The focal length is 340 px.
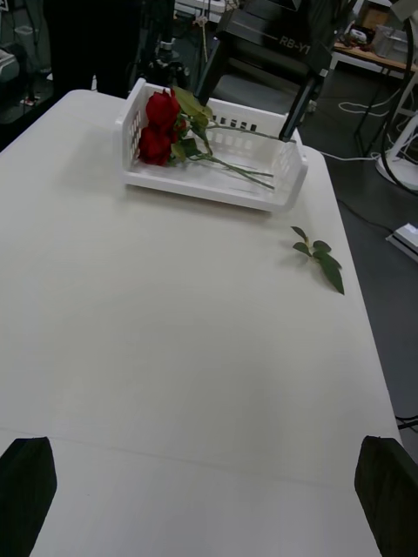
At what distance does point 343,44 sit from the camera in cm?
233.2

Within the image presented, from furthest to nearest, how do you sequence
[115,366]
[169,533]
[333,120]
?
[333,120], [115,366], [169,533]

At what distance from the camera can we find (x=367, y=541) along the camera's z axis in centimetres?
35.5

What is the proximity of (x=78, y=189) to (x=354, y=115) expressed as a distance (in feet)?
12.29

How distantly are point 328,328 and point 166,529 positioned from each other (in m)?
0.35

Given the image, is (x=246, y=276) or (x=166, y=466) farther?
(x=246, y=276)

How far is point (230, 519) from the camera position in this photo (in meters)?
0.34

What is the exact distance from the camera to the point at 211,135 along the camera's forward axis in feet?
2.75

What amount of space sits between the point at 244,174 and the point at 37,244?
0.47 m

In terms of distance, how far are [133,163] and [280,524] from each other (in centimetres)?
66.6

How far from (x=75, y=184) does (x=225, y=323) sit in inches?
15.72

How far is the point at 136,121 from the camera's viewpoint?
0.71m

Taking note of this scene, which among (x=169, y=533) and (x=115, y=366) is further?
(x=115, y=366)

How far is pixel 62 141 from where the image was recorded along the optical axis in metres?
0.74

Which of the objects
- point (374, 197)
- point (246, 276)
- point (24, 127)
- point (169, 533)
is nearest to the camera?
point (169, 533)

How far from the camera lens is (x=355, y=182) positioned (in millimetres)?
2583

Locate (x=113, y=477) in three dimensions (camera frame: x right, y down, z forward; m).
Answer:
(-0.096, 0.205, 0.347)

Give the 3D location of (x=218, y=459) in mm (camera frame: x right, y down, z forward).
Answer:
(12, 202, 379)

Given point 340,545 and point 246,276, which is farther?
point 246,276

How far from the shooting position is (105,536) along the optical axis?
31.5 centimetres

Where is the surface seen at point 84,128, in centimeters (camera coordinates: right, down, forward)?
(-28.8, -35.2, 79.3)

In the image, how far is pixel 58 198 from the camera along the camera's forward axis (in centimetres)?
61.2

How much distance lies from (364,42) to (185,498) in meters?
3.00
